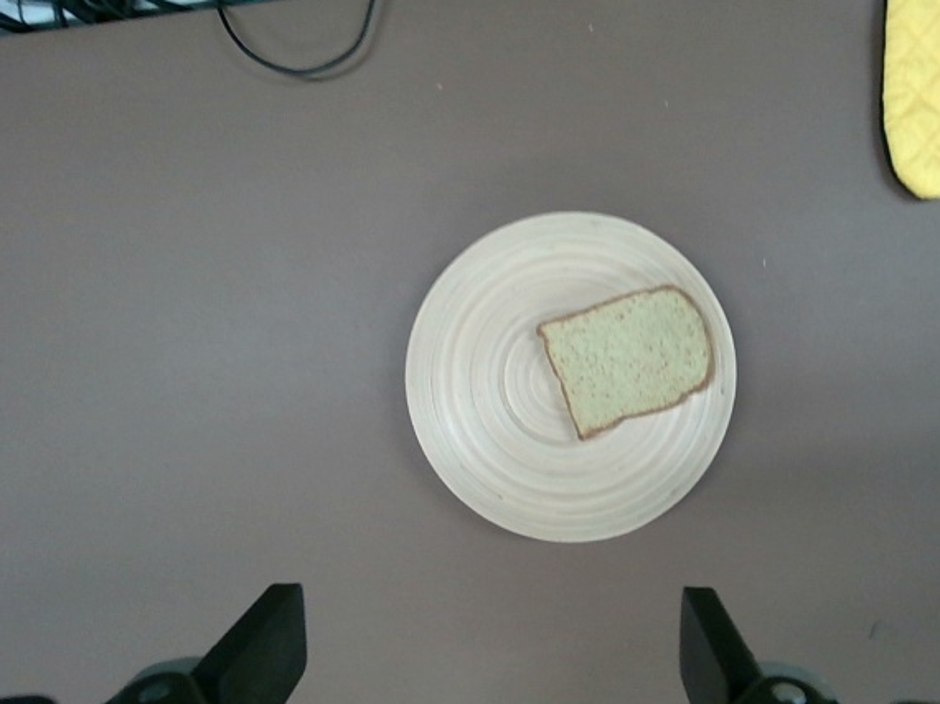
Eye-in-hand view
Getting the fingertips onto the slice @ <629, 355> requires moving 9.8 cm right, 5.0 cm up and 43.0 cm forward.
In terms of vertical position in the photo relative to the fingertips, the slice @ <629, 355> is further up.
